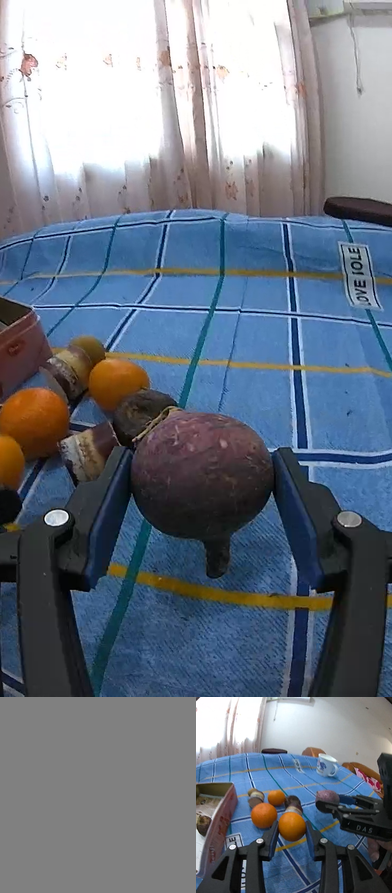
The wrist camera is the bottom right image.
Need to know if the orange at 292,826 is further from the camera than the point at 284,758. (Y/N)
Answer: N.
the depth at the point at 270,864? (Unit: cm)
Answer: 10.1
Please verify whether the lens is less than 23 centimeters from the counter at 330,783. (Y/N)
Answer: N.
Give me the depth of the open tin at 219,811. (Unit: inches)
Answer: 4.3
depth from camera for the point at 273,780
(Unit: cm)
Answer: 30.2
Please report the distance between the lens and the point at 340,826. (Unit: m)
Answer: 0.097
